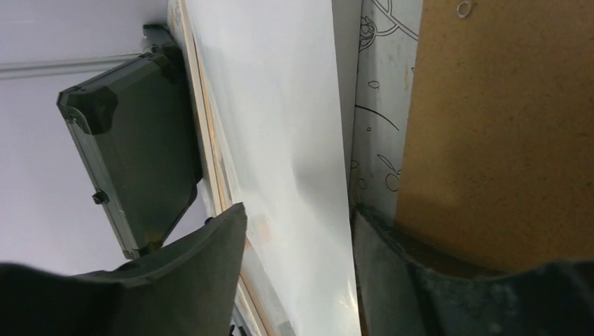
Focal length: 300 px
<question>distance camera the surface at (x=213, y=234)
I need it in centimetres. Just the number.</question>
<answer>9.9</answer>
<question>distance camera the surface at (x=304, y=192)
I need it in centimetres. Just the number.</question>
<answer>20.0</answer>
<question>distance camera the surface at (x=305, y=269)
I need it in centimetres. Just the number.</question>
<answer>23.2</answer>
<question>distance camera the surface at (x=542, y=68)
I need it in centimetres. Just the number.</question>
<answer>7.0</answer>
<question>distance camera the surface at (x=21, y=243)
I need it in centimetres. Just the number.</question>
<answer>75.1</answer>
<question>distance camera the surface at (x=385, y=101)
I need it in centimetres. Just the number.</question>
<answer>12.1</answer>
